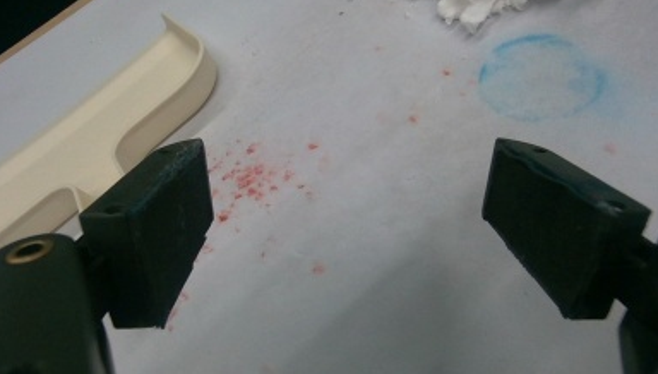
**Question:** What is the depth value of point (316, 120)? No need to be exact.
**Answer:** Close to 18 centimetres.

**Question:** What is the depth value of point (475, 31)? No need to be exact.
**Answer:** Close to 18 centimetres.

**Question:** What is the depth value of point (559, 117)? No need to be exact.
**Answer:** Close to 14 centimetres.

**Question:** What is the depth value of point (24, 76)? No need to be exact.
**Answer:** Close to 31 centimetres.

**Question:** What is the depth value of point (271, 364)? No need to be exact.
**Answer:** Close to 12 centimetres.

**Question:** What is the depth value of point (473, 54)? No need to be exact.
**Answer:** Close to 17 centimetres.

